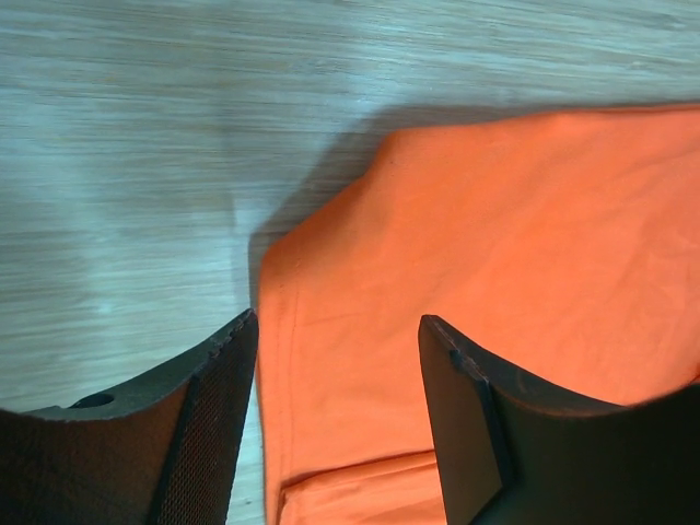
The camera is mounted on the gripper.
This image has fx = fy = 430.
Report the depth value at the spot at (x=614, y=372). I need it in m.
0.334
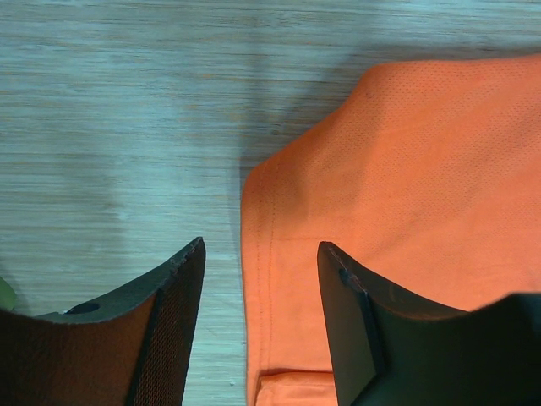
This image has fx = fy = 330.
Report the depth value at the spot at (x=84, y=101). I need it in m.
0.148
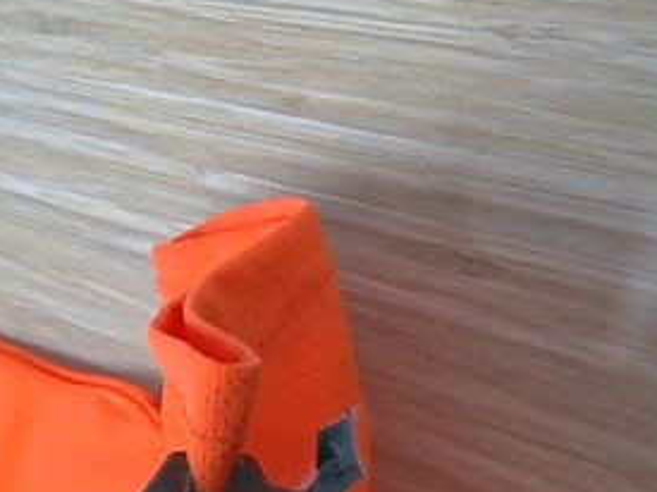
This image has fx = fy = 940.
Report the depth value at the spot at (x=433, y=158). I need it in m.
0.228
